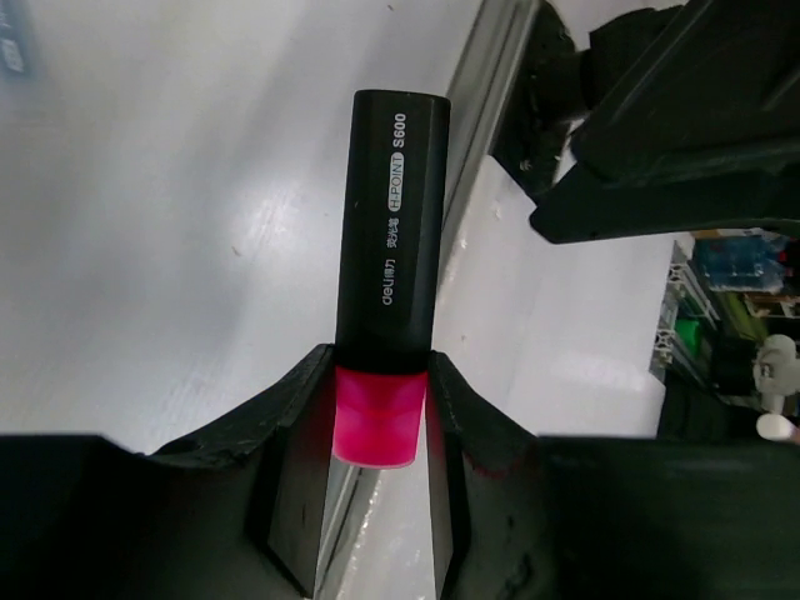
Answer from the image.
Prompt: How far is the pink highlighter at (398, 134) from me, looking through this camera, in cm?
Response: Roughly 12.5cm.

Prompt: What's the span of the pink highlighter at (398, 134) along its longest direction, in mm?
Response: I make the pink highlighter at (398, 134) about 102mm.

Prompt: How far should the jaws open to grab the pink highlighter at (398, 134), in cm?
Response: 2.7cm wide.

